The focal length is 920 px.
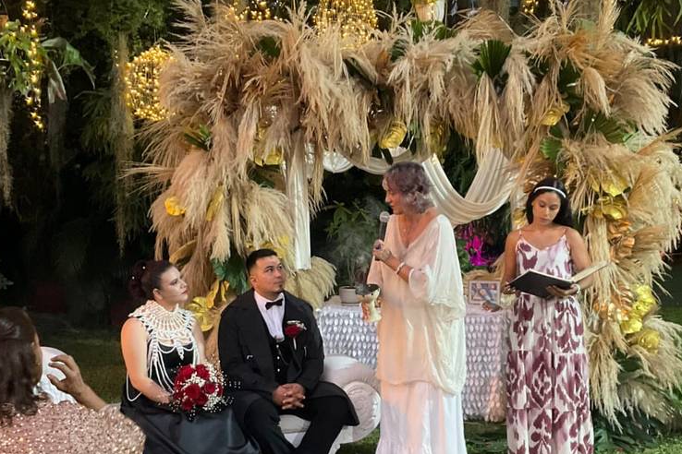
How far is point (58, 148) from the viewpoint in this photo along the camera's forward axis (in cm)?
1016

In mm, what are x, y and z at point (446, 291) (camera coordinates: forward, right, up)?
(4218, 486, -295)

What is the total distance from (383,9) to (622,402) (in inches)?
266

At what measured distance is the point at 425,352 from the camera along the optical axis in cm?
430

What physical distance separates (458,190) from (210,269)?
213 inches

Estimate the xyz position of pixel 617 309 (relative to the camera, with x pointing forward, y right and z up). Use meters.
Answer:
(5.14, 1.55, -0.46)

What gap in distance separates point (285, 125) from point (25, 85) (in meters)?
3.13

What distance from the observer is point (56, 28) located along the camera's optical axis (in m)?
9.66

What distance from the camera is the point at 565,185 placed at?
16.9 ft

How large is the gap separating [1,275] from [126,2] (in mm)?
4138

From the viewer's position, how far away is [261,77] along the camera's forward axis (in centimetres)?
523

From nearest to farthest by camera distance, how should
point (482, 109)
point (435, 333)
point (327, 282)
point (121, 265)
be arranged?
point (435, 333) < point (482, 109) < point (327, 282) < point (121, 265)

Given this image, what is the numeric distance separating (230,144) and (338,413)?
1664 millimetres

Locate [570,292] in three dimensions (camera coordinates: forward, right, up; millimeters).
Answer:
(4637, 1163, -330)

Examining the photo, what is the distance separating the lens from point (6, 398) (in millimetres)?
2661

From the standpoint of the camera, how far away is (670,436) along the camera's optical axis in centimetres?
549

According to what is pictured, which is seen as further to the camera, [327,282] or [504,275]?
[327,282]

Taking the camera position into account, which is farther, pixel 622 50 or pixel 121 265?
pixel 121 265

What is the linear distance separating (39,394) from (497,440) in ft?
11.2

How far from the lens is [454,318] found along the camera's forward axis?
430 centimetres

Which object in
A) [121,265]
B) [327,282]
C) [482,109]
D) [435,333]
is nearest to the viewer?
[435,333]

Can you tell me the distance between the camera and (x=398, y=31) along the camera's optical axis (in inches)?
221

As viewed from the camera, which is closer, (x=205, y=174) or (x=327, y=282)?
(x=205, y=174)
